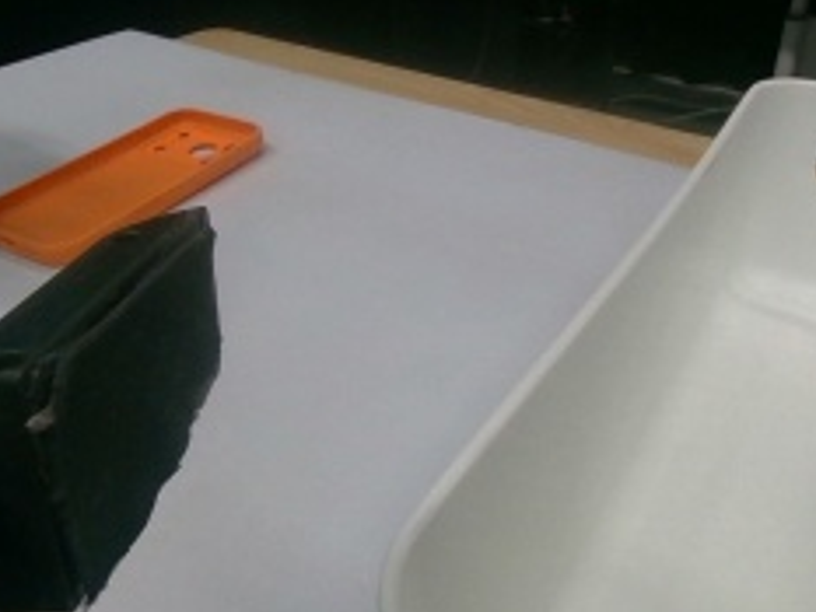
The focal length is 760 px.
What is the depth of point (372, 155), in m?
0.46
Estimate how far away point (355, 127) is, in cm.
50.0
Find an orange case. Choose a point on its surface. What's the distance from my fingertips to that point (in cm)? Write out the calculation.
Where the fingertips would meet: pixel (517, 252), depth ≈ 11.2 cm
Orange case: pixel (120, 187), depth ≈ 42.0 cm
Forward = object depth - fingertip depth = 42.0 - 11.2 = 30.8 cm
Right of the fingertips ≈ -19.5 cm
Down from the fingertips ≈ -1.8 cm
Straight-line distance = sqrt(forward^2 + right^2 + down^2) = sqrt(30.8^2 + (-19.5)^2 + (-1.8)^2) = 36.5 cm
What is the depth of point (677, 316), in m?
0.26
